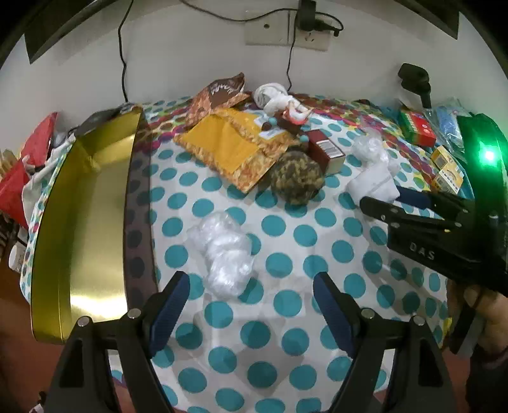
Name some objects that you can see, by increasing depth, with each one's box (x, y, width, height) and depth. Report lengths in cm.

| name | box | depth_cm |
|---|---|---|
| clear plastic wrap bundle | [187, 212, 67, 85] | 14.7 |
| brown textured ball | [270, 150, 54, 55] | 16.8 |
| dark red small box | [305, 130, 40, 45] | 20.6 |
| yellow snack bag | [174, 108, 123, 85] | 21.0 |
| clear plastic wrap bundle | [351, 127, 49, 49] | 21.9 |
| brown snack bag | [185, 72, 64, 55] | 26.5 |
| white cloth | [253, 83, 48, 34] | 28.3 |

